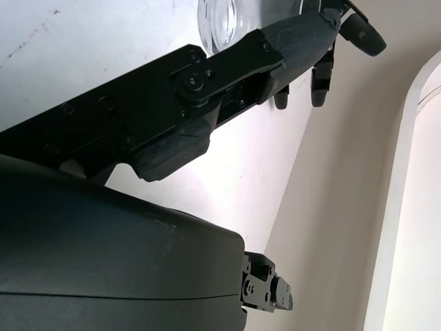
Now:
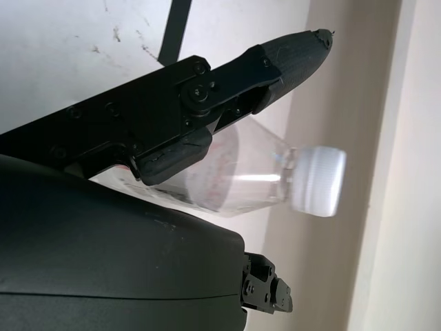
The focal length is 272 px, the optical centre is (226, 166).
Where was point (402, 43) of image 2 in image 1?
[397, 176]
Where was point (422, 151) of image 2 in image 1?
[420, 301]
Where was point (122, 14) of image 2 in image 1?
out of view
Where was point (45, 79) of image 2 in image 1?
out of view
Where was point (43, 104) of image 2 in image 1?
out of view
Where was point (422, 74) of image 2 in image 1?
[416, 211]
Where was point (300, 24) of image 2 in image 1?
[293, 138]
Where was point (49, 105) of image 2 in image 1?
out of view
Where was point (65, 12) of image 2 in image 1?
out of view
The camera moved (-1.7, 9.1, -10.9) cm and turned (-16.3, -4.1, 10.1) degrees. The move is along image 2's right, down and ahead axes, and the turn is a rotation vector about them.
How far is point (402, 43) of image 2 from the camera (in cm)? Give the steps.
Match in image 1: (397, 176)
Lens distortion: small
Without the rotation = (397, 176) rotated by (16.3, 4.1, -10.1) degrees = (427, 60)
Parallax in x = 427 - 402 = 25 px
Pixels from centre = 427 - 226 = 201 px
Depth = (focal length * move right - pixels from centre * move ahead) / parallax = (272 * (-1.7) - 201 * (-10.9)) / 25 = (-462.4 - (-2190.9)) / 25 = 1728.5 / 25 = 69.1 cm
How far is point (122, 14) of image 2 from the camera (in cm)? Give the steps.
Match in image 1: out of view, so can't triangulate
Estimated depth: about 21.4 cm
